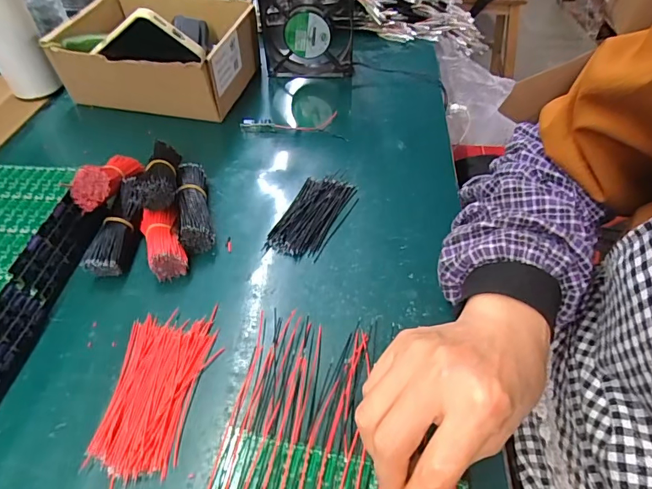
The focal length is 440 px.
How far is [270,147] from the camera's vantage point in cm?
50.9

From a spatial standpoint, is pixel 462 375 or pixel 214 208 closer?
pixel 462 375

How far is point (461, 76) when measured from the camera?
2.831ft

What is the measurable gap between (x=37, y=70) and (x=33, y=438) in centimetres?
47.3

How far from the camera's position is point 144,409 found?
30.3 centimetres

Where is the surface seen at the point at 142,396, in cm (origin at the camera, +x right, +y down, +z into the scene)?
(-12.8, 10.6, 30.9)

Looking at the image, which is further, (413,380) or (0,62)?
(0,62)

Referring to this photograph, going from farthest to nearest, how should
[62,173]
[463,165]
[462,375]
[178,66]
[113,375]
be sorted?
[463,165]
[178,66]
[62,173]
[113,375]
[462,375]

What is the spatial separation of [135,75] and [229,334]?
0.349 m

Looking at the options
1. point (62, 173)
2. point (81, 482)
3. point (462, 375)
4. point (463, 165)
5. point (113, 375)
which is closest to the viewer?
point (462, 375)

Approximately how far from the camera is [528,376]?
240 millimetres

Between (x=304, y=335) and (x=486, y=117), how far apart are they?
81.0 cm

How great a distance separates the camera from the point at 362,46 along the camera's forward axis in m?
0.664

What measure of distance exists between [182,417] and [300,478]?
95 millimetres

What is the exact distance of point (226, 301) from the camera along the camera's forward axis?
0.366 m

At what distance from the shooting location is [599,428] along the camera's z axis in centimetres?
28.1

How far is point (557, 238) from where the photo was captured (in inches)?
12.00

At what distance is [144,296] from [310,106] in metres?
0.385

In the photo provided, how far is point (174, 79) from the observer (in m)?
0.500

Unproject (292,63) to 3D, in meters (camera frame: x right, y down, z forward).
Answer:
(-0.047, -0.256, 0.607)

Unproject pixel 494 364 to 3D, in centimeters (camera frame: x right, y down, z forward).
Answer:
(8.8, 6.2, 23.0)

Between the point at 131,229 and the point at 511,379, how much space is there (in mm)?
340
